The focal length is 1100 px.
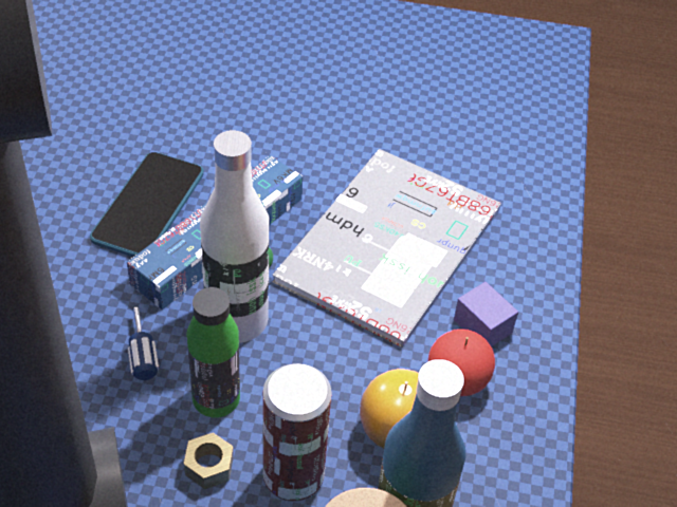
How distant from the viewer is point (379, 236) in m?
1.126

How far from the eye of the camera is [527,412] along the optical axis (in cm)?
101.0

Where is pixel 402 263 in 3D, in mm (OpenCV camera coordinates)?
(64, 10, 1103)

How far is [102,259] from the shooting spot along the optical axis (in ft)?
3.612

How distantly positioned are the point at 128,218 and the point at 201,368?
0.845 ft

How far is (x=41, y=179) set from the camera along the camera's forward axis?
3.836ft

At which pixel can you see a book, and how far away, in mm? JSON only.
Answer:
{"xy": [387, 246], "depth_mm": 1117}

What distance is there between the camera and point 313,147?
1223 mm

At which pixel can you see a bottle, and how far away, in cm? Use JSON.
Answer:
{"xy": [237, 237], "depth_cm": 93.4}

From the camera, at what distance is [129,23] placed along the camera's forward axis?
1.349 meters

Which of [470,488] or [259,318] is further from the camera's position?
[259,318]

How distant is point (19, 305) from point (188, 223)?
56.4 centimetres

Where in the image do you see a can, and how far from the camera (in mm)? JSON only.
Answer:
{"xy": [295, 431], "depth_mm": 849}

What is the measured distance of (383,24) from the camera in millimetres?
1373

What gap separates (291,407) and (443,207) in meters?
0.385

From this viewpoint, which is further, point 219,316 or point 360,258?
point 360,258

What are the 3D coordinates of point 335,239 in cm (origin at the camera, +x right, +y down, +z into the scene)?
(-0.3, -1.4, 112.0)

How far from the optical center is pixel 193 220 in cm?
109.4

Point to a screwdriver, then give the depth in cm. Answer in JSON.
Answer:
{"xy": [142, 352], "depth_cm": 100.1}

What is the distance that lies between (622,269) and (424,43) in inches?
33.53

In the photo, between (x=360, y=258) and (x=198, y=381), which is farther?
(x=360, y=258)
